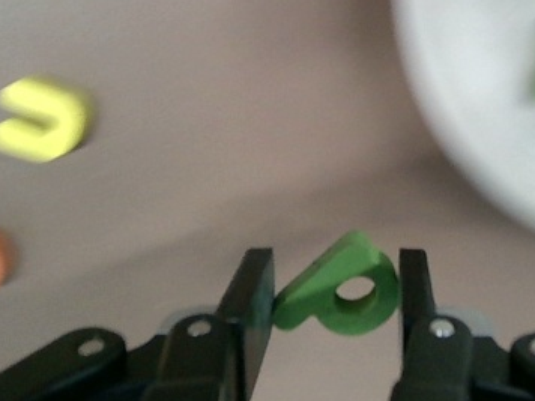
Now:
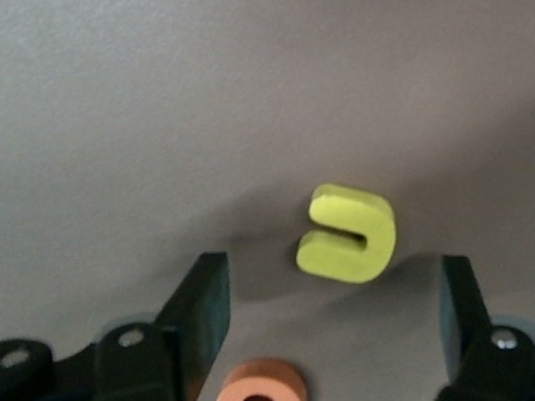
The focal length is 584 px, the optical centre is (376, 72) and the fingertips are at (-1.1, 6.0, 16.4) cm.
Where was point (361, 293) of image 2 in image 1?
[55, 169]
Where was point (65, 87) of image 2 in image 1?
out of view
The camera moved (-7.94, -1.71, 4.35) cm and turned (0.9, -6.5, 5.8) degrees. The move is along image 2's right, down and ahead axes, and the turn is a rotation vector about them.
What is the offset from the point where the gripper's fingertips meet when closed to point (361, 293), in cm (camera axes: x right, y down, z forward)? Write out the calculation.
In image 1: (55, 169)
Lens distortion: small
Corrected for the turn = (55, 169) rotated by (-0.9, 6.5, -5.8) degrees = (147, 200)
Disparity in x = 147 − 361 = -214 px
Pixels from centre = 147 − 376 = -229 px
Depth = (focal length × move right − pixels from centre × move ahead) / disparity = (584 × (-7.94) − (-229) × 4.35) / (-214) = (-4636.96 − (-996.15)) / (-214) = -3640.81 / (-214) = 17.0 cm
Right of the camera = (x − centre x) × depth / focal length = (361 − 376) × 17.0 / 584 = -0.4 cm
Down from the camera = (y − centre y) × depth / focal length = (293 − 72) × 17.0 / 584 = 6.4 cm
From the fingertips = (right, down, depth) − fingertips = (-0.4, 6.4, 17.0) − (-1.1, 6.0, 16.4) = (0.7, 0.4, 0.6) cm
Would the fingertips close on that exact spot? maybe
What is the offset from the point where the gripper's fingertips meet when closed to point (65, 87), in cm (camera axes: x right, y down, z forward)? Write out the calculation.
In image 1: out of view, so can't triangulate
Depth ≈ 15.1 cm
Right of the camera = (x − centre x) × depth / focal length = (65 − 376) × 15.1 / 584 = -8.0 cm
Down from the camera = (y − centre y) × depth / focal length = (87 − 72) × 15.1 / 584 = 0.4 cm
From the fingertips = (right, down, depth) − fingertips = (-8.0, 0.4, 15.1) − (-1.1, 6.0, 16.4) = (-6.9, -5.6, -1.3) cm
Would the fingertips close on that exact spot? no
